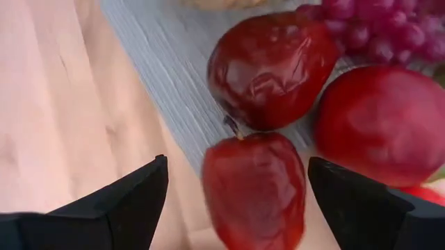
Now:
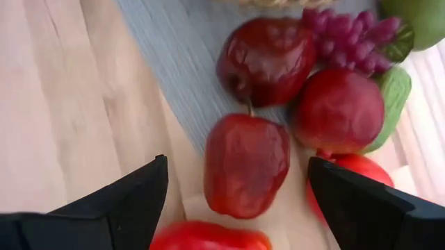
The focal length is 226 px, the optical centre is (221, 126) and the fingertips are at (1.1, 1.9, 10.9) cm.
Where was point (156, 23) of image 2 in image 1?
[153, 45]
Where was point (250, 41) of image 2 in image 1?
[234, 52]
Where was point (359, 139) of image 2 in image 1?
[407, 171]
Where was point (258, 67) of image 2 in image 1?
[245, 83]
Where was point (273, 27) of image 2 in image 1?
[265, 27]
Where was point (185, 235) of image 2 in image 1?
out of view
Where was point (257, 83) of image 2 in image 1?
[246, 103]
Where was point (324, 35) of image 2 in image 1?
[352, 20]
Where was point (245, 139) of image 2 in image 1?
[233, 168]
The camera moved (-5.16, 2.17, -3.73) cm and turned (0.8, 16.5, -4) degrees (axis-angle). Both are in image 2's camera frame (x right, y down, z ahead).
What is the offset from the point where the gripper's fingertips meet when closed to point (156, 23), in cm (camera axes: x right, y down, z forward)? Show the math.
In image 1: (153, 45)
Lens distortion: small
Corrected for the turn = (153, 45) rotated by (-0.8, -16.5, 4) degrees = (81, 30)
Shift in x = 81 − 156 = -75 px
Pixels from centre = 81 − 221 = -140 px
Depth = (focal length × move right − pixels from centre × move ahead) ÷ shift = (226 × (-5.16) − (-140) × (-3.73)) ÷ (-75) = (-1166.16 − 522.2) ÷ (-75) = -1688.36 ÷ (-75) = 22.5 cm
Right of the camera = (x − centre x) × depth ÷ focal length = (156 − 221) × 22.5 ÷ 226 = -6.5 cm
Down from the camera = (y − centre y) × depth ÷ focal length = (23 − 126) × 22.5 ÷ 226 = -10.3 cm
From the fingertips = (right, down, depth) − fingertips = (-6.5, -10.3, 22.5) − (1.1, 1.9, 10.9) = (-7.6, -12.2, 11.6) cm
Between the fingers? no
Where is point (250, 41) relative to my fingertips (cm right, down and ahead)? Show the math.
In image 1: (234, 52)
Lens distortion: small
Corrected for the turn = (234, 52) rotated by (-0.8, -16.5, 4) degrees = (173, 53)
Shift in x = 173 − 250 = -77 px
Pixels from centre = 173 − 221 = -48 px
Depth = (focal length × move right − pixels from centre × move ahead) ÷ shift = (226 × (-5.16) − (-48) × (-3.73)) ÷ (-77) = (-1166.16 − 179.04) ÷ (-77) = -1345.2 ÷ (-77) = 17.5 cm
Right of the camera = (x − centre x) × depth ÷ focal length = (250 − 221) × 17.5 ÷ 226 = 2.2 cm
Down from the camera = (y − centre y) × depth ÷ focal length = (41 − 126) × 17.5 ÷ 226 = -6.6 cm
From the fingertips = (right, down, depth) − fingertips = (2.2, -6.6, 17.5) − (1.1, 1.9, 10.9) = (1.1, -8.5, 6.6) cm
Between the fingers? no
